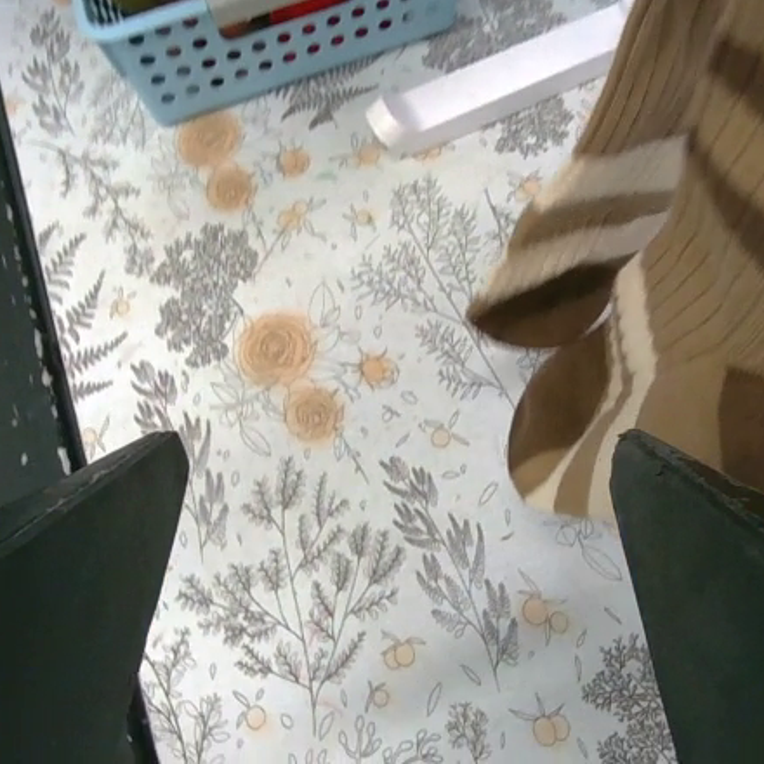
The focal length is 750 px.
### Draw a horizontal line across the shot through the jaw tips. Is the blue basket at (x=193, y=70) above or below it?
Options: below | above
above

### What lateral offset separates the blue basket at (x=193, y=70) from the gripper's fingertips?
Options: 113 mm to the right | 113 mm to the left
113 mm to the left

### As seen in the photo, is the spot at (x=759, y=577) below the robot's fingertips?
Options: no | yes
yes

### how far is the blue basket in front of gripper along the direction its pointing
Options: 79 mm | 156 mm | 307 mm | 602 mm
307 mm

